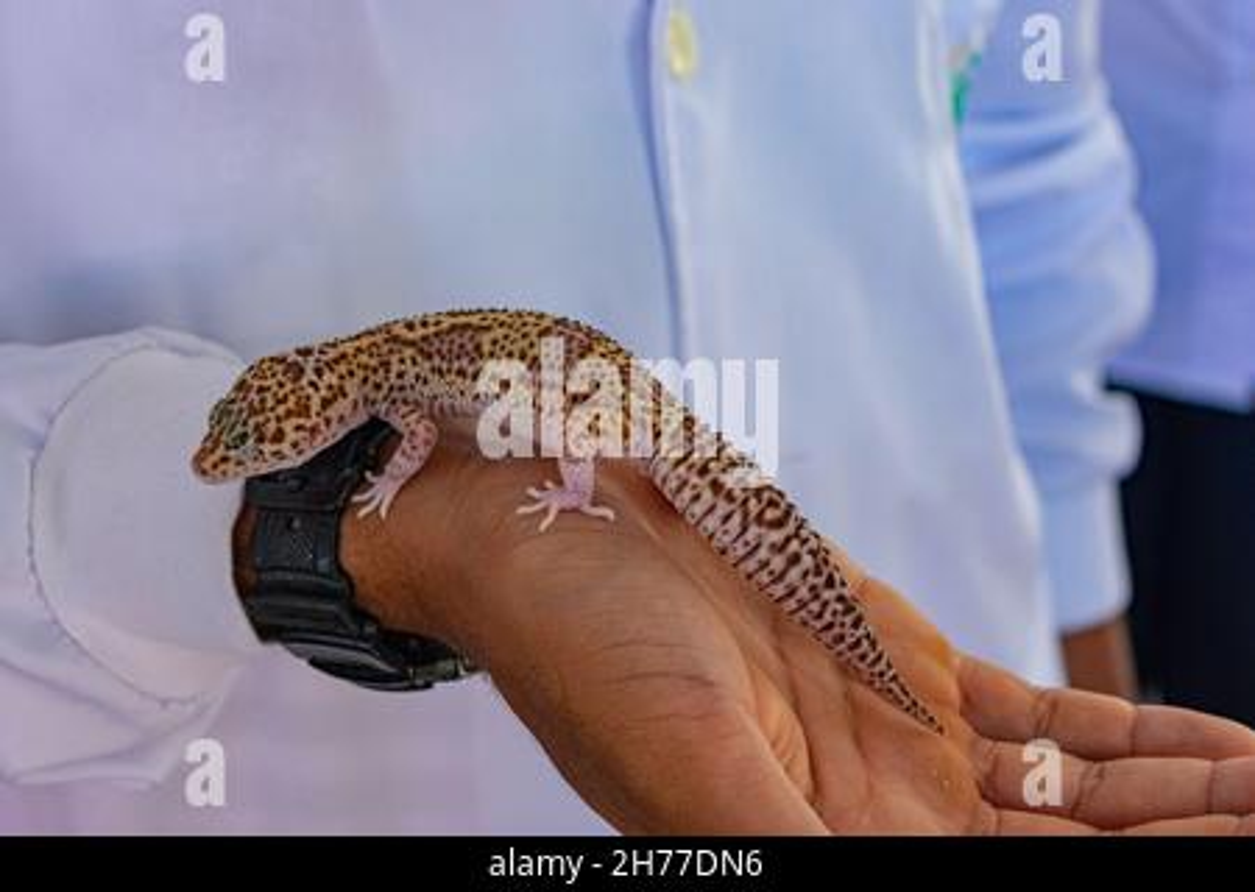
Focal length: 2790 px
Which is nearer to the camera, would you say: the spot at (442, 737) or the black wristwatch?
The black wristwatch
camera distance: the spot at (687, 112) less than the spot at (971, 71)? Write 1 for yes and 0 for no.
1
What is the depth value of the spot at (955, 282) (m)?
0.790 m
